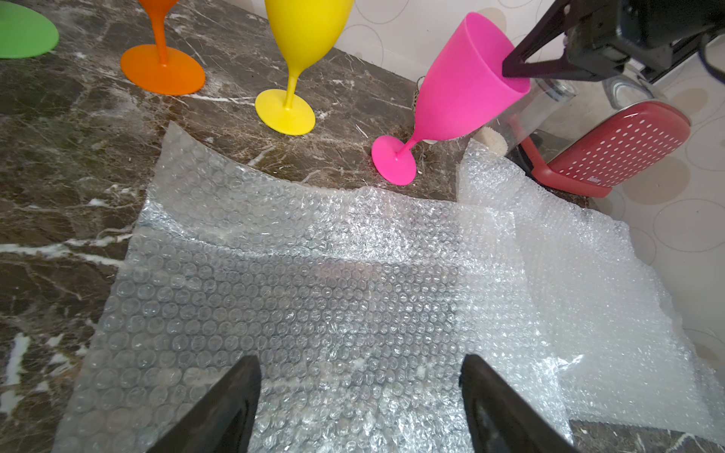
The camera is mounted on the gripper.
From the camera's point of view, which is nearer: the bubble wrap at [313, 294] or the spot at pixel [615, 173]?
the bubble wrap at [313, 294]
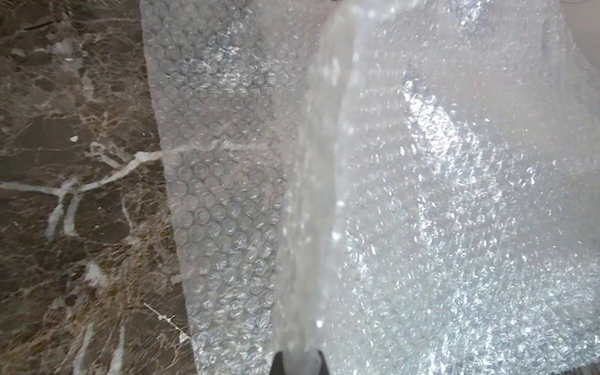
From the camera's point of view, which is nearer: the spot at pixel [553, 336] or the spot at pixel [258, 278]?
the spot at pixel [258, 278]
